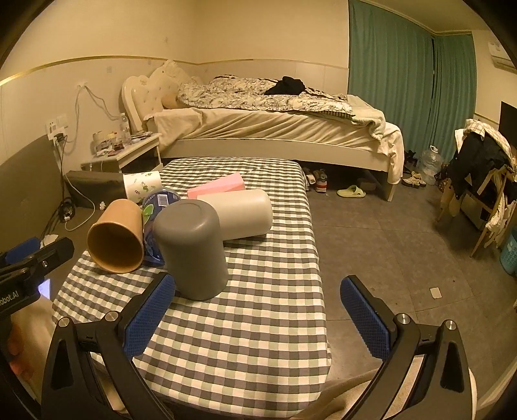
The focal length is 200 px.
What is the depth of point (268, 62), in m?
2.029
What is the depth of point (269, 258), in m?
0.270
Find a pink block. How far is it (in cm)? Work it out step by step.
Position in the image: (232, 183)
Opposite edges: (187, 191), (243, 180)
Size in the image = √((243 - 187)² + (191 - 180)²) = 57 px
Physical size ≈ 9.5 cm
Distance = focal length · physical size / size in the image = 200 · 9.5 / 57 = 33.3 cm
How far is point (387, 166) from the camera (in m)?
1.199
